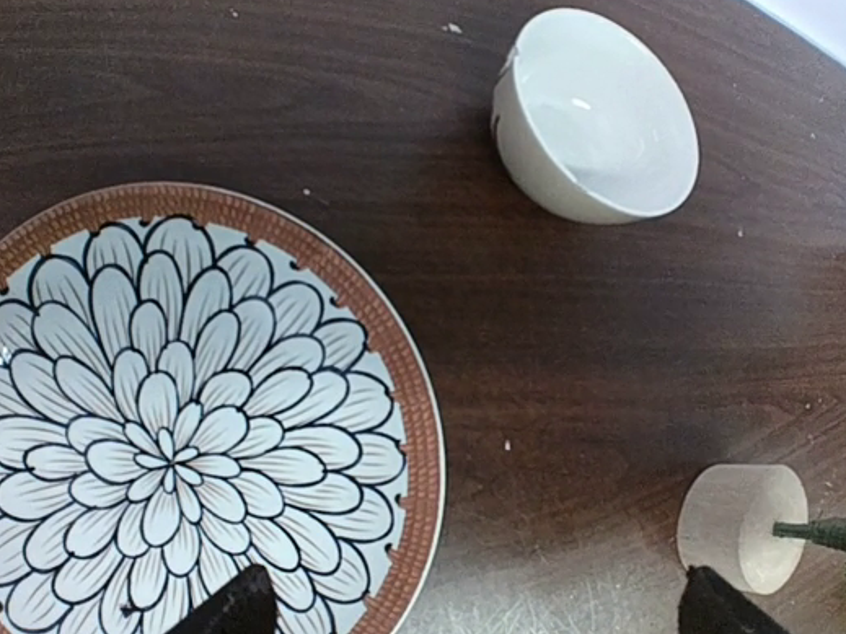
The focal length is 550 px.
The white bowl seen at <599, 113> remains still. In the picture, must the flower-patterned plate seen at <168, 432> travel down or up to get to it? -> Up
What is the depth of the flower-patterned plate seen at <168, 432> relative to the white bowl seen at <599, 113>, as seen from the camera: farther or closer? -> Closer
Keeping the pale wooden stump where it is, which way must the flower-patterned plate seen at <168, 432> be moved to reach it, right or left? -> Right
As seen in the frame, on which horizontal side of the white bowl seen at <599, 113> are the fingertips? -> Left
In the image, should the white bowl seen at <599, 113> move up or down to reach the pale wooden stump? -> Down
